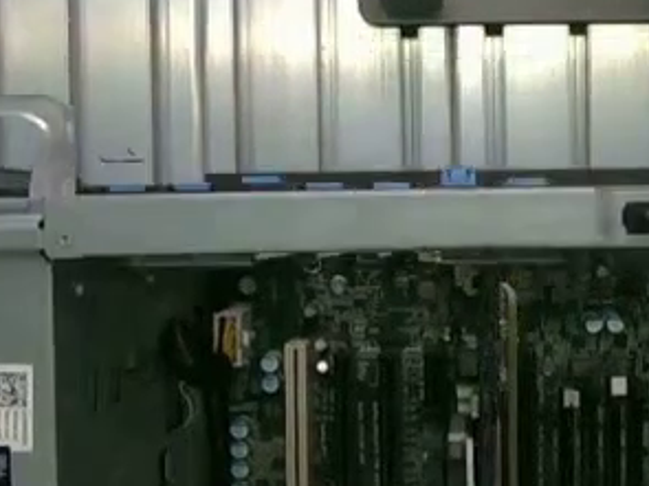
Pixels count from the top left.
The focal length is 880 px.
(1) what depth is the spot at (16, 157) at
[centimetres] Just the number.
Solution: 29.7
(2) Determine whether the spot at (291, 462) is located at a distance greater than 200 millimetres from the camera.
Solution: Yep
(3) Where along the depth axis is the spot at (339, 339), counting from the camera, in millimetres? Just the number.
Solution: 398
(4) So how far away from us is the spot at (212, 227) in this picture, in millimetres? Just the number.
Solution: 251
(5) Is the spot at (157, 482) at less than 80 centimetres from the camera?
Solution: Yep
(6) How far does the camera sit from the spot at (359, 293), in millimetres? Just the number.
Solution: 397
